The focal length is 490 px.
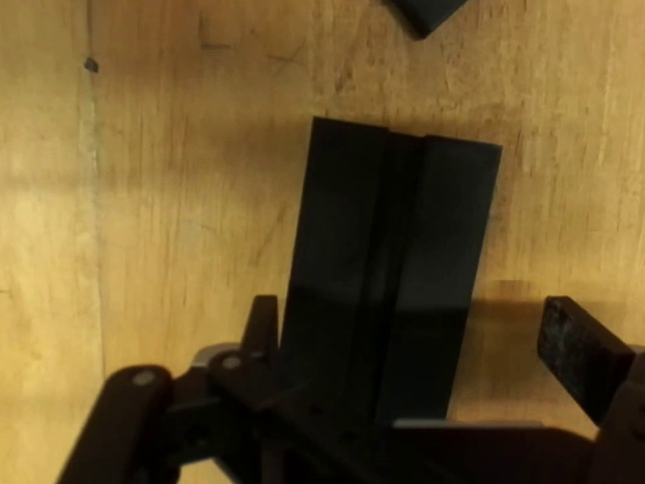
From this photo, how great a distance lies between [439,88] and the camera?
168mm

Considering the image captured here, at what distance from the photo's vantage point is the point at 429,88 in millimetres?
168

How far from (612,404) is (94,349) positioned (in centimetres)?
16.8

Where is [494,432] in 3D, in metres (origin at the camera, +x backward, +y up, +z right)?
(-0.095, -0.037, 0.033)

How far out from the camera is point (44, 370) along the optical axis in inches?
7.31

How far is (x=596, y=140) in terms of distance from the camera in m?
0.170

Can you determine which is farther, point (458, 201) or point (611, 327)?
point (611, 327)

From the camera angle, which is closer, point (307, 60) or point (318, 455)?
point (318, 455)

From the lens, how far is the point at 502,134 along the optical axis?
170 millimetres

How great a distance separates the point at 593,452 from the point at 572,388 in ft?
0.225

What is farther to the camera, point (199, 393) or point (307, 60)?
point (307, 60)

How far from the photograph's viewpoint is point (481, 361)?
0.185 meters

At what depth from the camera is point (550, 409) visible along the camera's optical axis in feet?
0.617

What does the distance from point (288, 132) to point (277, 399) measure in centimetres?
10.2

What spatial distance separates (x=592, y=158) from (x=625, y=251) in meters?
0.036

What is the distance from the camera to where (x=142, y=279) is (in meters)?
0.180

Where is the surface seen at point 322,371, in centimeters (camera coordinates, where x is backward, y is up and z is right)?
(-16.6, -4.4, 0.0)

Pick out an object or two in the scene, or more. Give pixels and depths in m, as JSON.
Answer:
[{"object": "table", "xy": [6, 268], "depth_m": 0.179}]
